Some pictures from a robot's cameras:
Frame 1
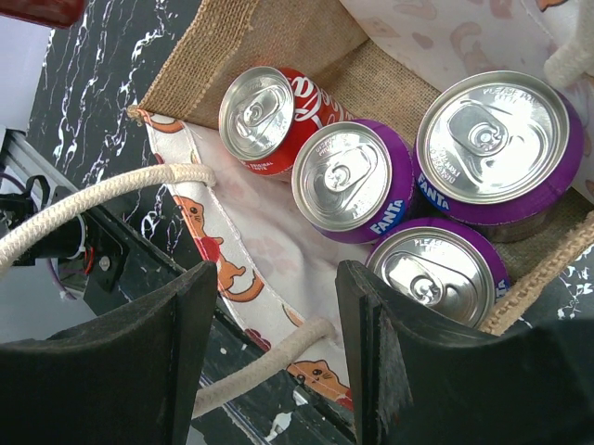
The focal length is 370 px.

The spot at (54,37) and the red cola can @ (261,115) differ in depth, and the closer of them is the red cola can @ (261,115).
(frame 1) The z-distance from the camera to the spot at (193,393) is 11.4cm.
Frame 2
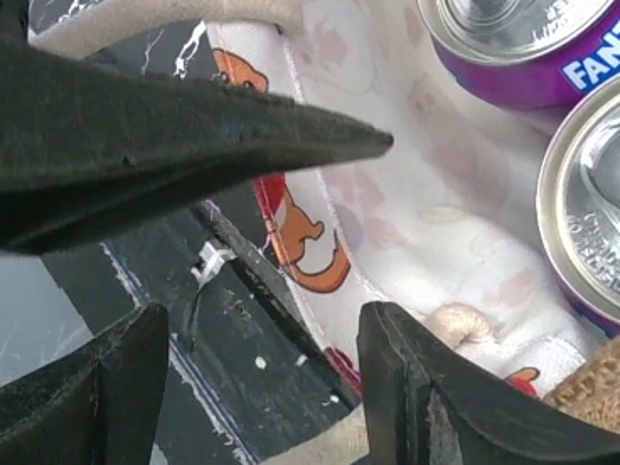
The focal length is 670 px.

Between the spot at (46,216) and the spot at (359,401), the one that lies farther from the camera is the spot at (359,401).
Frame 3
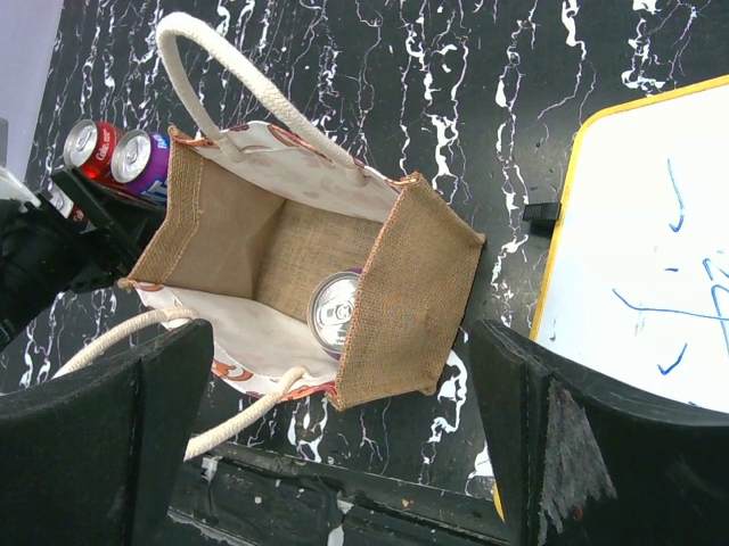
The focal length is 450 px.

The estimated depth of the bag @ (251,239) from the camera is 42.0cm.
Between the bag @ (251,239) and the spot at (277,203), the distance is 4.8cm.
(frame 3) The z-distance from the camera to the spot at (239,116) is 53.0cm.
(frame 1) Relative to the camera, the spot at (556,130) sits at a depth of 13.1cm.
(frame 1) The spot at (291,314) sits 17.9cm from the camera.
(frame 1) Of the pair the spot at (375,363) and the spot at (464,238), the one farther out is the spot at (464,238).
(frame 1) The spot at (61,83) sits 55.9cm from the camera.
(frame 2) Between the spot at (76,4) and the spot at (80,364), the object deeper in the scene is the spot at (76,4).
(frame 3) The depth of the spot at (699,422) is 5.4cm.
